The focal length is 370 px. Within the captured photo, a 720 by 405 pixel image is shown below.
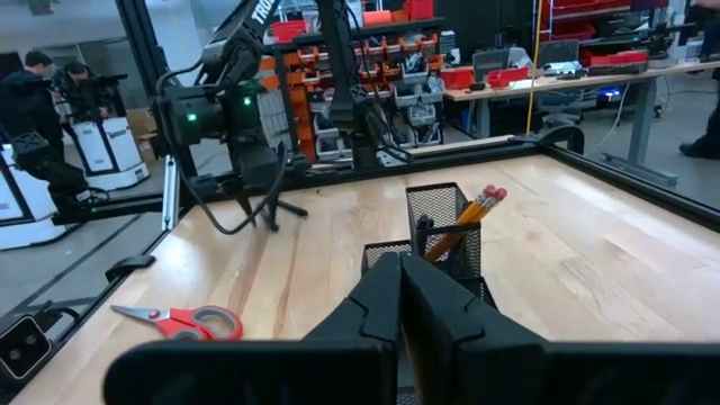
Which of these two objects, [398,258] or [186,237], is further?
[186,237]

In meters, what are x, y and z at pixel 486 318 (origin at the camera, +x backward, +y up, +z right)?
(-0.064, -0.021, 0.022)

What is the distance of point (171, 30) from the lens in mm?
4207

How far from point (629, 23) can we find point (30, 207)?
532.3 centimetres

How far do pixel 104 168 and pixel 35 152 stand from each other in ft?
11.214

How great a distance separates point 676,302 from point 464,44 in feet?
11.978

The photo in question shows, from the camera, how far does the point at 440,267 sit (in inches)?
12.36

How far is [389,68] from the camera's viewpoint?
6.793 feet

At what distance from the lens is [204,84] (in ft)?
1.628

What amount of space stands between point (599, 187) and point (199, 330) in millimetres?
575

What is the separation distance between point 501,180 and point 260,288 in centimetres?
43.6

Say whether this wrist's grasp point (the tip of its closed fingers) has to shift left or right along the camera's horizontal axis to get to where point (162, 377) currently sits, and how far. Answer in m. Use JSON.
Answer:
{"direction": "left", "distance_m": 0.030}

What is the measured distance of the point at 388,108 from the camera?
2096mm

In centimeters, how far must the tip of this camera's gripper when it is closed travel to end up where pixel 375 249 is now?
29.8

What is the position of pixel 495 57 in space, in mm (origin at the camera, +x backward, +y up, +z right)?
(-2523, 1006, 927)

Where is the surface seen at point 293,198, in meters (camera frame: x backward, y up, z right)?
(-0.684, 0.007, -0.130)

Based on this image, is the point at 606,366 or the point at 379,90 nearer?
the point at 606,366

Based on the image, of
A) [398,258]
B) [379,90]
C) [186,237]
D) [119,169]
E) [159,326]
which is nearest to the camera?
[398,258]

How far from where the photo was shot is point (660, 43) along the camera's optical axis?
236.3cm

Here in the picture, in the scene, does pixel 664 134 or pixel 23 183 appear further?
pixel 664 134

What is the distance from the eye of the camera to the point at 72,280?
207.3 cm

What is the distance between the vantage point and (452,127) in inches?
115.99

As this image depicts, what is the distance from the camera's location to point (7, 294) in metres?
2.028

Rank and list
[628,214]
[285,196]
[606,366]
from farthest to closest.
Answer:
[285,196], [628,214], [606,366]

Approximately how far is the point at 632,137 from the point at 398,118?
5.639ft

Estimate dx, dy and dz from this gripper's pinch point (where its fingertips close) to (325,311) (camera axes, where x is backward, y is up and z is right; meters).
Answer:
(-0.259, -0.091, -0.048)

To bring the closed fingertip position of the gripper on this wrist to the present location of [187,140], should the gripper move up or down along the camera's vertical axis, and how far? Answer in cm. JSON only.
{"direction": "up", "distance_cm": 10.0}
